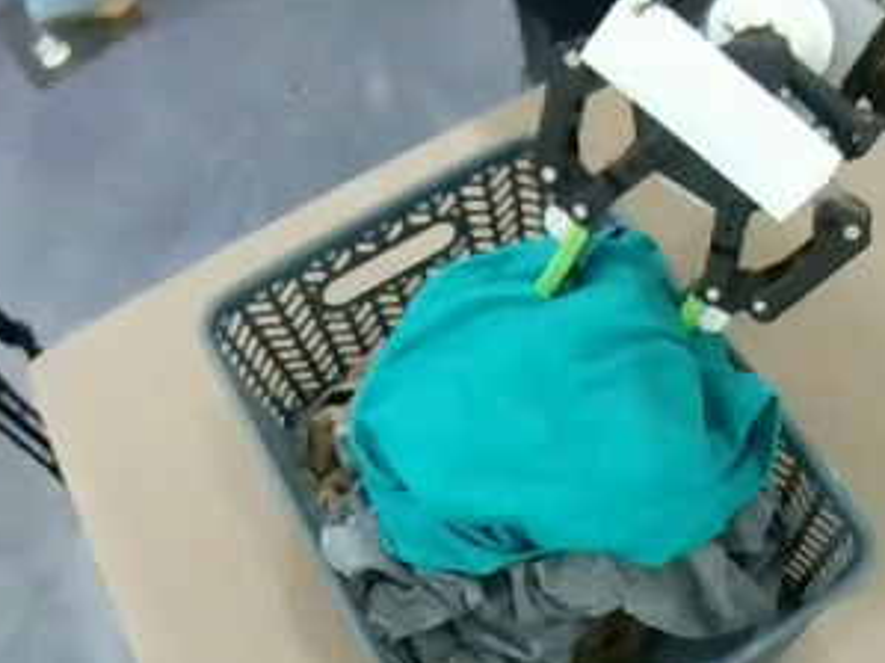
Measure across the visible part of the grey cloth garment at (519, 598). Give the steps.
True span ~ 19.8 cm
Edge pixels: (356, 597), (773, 600)
Span in the image = sqrt((773 - 356)**2 + (600 - 597)**2) = 417 px
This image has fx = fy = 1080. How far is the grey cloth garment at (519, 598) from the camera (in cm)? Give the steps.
Distance from the camera = focal length * true span / span in the image = 1080 * 19.8 / 417 = 51.3 cm
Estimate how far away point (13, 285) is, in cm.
188.4
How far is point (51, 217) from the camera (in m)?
1.930
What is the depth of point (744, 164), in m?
0.289
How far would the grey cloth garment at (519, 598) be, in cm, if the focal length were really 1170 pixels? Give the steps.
Distance from the camera = focal length * true span / span in the image = 1170 * 19.8 / 417 = 55.6 cm
